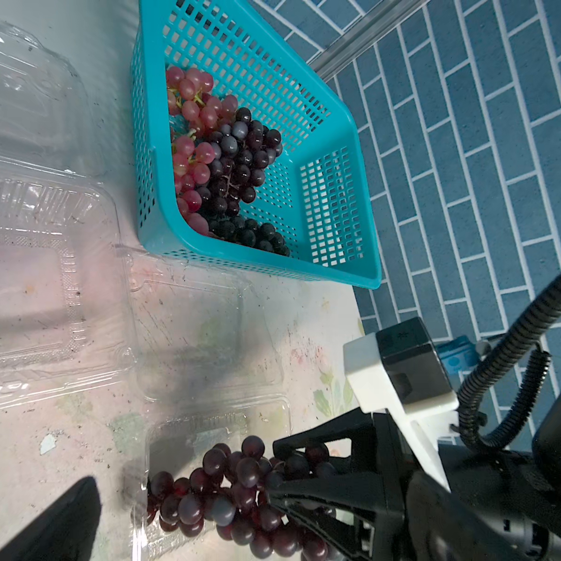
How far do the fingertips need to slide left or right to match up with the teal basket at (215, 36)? Left 4.1 centimeters
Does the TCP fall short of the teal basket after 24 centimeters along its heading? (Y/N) Y
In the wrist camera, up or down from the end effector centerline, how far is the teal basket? Up 17.1 centimeters
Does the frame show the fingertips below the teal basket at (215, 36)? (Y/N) Y
